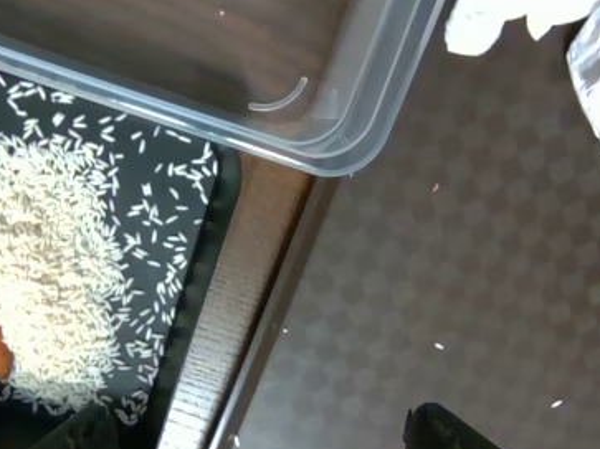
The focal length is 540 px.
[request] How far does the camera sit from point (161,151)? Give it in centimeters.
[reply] 25.6 centimeters
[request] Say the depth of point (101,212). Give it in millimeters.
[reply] 257 millimeters
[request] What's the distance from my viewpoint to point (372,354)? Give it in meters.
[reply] 0.295 meters
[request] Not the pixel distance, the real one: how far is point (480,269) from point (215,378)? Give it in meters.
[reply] 0.153 meters
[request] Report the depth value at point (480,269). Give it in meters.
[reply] 0.294 meters
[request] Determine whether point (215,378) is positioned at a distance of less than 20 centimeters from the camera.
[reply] no
